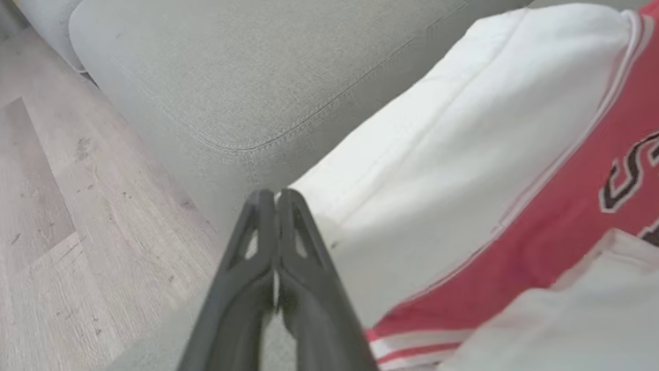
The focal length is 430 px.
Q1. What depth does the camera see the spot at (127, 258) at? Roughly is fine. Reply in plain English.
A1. The camera is 34 inches from the spot at (127, 258).

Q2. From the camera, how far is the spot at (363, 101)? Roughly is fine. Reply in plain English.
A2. The depth is 19 inches.

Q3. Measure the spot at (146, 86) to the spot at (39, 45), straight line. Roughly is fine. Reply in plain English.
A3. I'd say 85 inches.

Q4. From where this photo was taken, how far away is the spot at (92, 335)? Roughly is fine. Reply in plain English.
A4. Depth: 30 inches.

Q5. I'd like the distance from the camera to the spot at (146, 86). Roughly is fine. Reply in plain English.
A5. It's roughly 25 inches from the lens.

